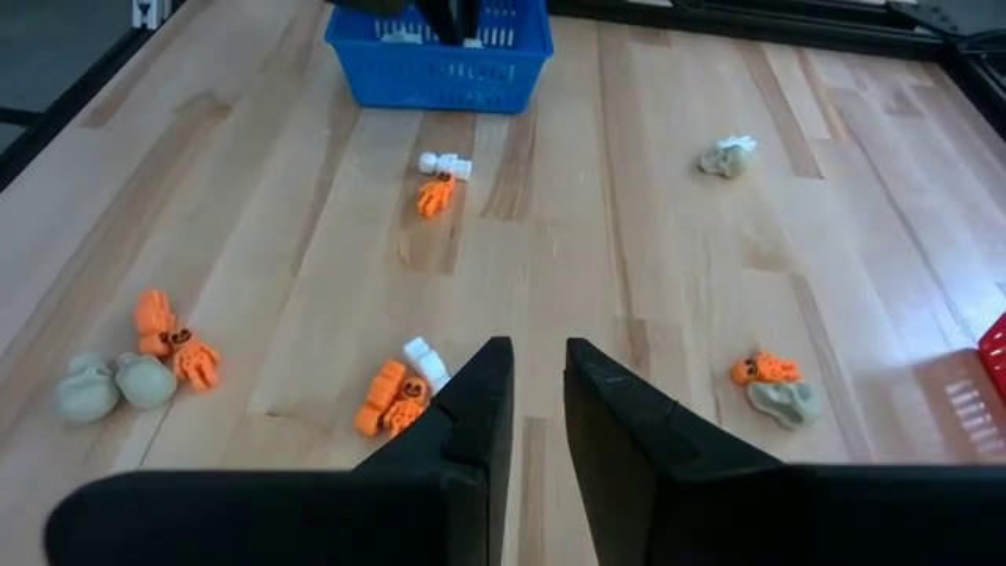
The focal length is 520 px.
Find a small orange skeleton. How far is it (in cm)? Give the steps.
Position in the image: (437, 189)
Endpoints: (417, 208), (455, 182)
Size in the image = √((455 − 417)² + (208 − 182)²) = 46 px
True size ≈ 3.1 cm
Depth = focal length × true size ÷ size in the image = 520 × 3.1 ÷ 46 = 35.0 cm
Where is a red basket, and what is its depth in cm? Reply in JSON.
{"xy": [994, 340], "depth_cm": 28.5}
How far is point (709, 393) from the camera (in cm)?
26.5
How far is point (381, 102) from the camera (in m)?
0.377
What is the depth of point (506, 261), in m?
0.306
